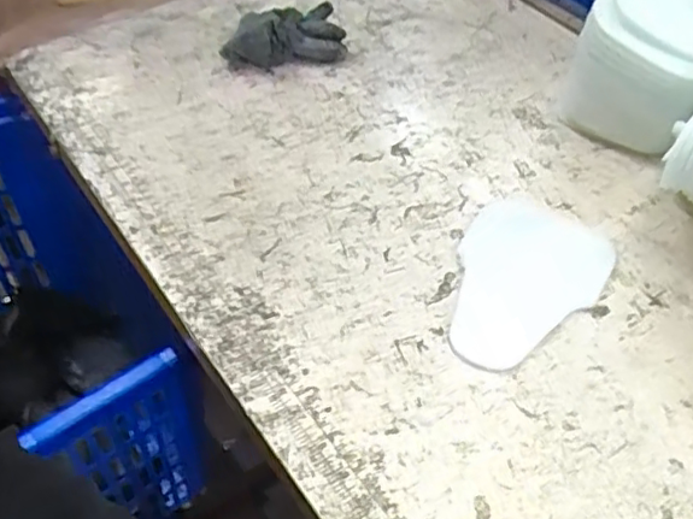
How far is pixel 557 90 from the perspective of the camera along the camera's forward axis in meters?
0.725

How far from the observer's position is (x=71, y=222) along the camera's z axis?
1031mm

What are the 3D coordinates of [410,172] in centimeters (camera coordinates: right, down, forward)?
(5.8, -7.9, 65.9)

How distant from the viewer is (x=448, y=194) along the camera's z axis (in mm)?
639

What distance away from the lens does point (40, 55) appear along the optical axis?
774 mm

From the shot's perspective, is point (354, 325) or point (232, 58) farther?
point (232, 58)

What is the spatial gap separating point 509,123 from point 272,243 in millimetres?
277

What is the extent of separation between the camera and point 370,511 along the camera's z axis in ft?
1.456

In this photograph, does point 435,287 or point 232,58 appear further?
point 232,58

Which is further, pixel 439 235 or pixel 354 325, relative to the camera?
pixel 439 235

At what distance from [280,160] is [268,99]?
0.099 metres

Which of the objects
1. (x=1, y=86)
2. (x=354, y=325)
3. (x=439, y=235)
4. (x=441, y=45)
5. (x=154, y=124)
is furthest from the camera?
(x=1, y=86)

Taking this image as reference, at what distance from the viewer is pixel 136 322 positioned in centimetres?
110.4

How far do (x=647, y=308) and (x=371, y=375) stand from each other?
222 mm

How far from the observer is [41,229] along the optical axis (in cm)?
104.3

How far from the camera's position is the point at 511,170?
0.660m

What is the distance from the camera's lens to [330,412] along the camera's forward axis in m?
0.491

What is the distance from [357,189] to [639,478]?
32.5cm

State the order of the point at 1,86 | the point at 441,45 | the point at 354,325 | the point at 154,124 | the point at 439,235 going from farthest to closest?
the point at 1,86, the point at 441,45, the point at 154,124, the point at 439,235, the point at 354,325

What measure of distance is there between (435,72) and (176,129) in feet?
0.908

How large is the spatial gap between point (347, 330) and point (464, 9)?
1.628 ft

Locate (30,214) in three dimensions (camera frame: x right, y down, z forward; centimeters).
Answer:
(-45.5, -6.4, 103.0)

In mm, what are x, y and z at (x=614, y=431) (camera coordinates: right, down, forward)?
(180, 116, 485)
